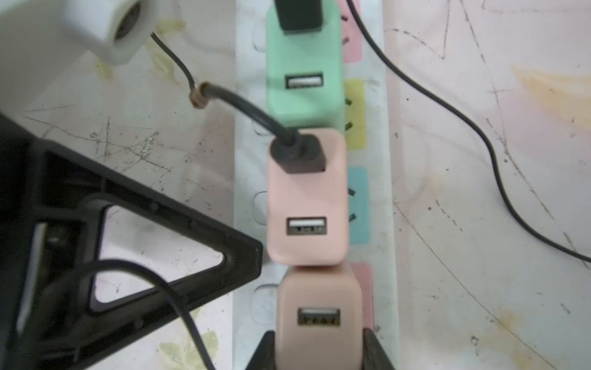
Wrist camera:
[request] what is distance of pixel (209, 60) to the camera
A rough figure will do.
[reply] About 18 cm from the camera.
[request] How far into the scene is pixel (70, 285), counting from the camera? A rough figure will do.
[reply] Roughly 8 cm from the viewpoint.
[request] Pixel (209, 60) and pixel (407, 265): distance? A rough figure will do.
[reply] My estimate is 17 cm.
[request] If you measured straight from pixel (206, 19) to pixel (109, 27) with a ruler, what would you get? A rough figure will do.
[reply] The distance is about 10 cm.
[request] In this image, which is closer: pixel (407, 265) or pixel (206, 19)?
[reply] Pixel (407, 265) is closest.
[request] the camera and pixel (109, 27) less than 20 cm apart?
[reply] yes
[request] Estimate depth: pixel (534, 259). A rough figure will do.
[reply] 13 cm from the camera.
